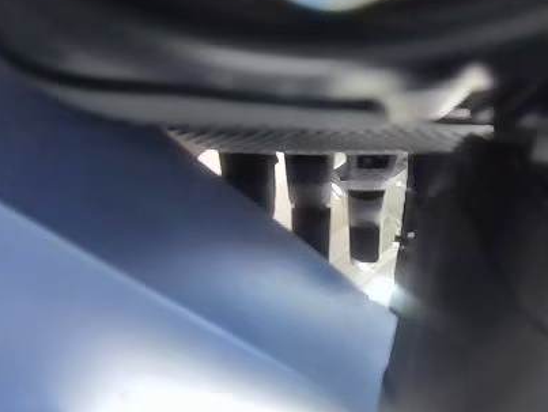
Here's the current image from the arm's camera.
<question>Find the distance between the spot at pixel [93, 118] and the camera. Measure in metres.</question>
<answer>approx. 0.069 m</answer>
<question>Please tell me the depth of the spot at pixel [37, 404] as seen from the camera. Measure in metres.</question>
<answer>approx. 0.090 m</answer>
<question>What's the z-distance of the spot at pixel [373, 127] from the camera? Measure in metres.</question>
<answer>approx. 0.059 m</answer>
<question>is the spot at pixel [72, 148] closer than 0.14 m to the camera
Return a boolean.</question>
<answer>true</answer>
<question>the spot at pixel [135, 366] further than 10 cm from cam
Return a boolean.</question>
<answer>false</answer>
